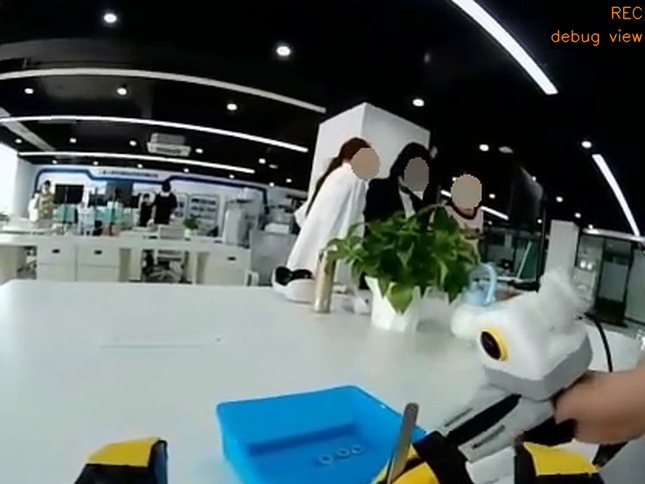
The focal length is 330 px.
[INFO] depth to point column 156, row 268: 4.2 m
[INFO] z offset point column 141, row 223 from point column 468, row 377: 3.9 m
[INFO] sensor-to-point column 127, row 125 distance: 4.1 m
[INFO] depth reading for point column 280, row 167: 5.2 m
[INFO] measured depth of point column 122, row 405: 0.3 m
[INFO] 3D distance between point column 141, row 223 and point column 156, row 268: 0.8 m
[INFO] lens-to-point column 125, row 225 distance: 4.3 m
